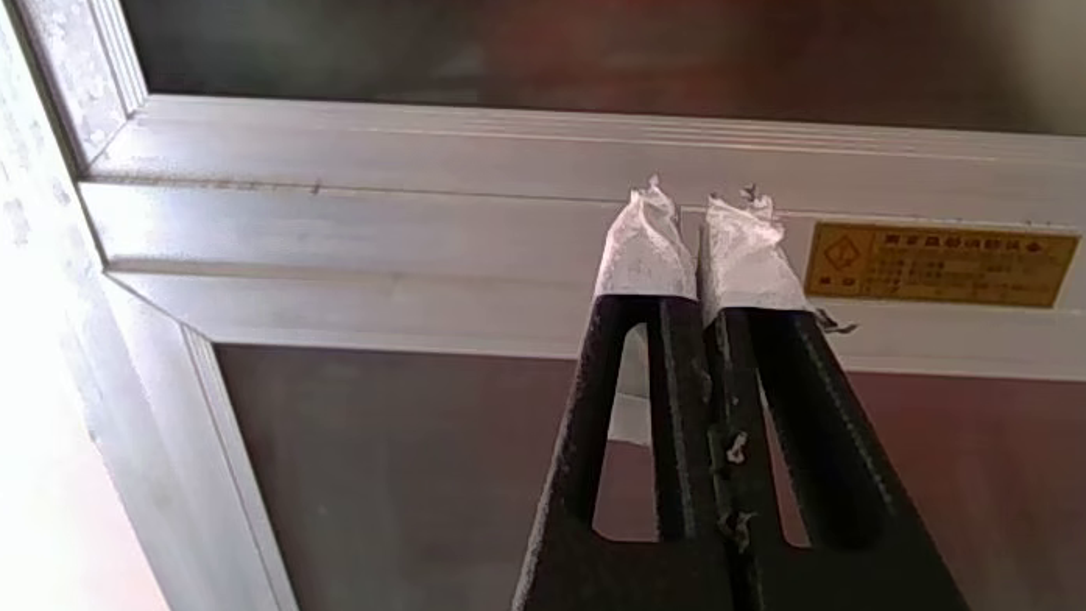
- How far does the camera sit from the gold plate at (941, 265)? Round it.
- approx. 39 cm
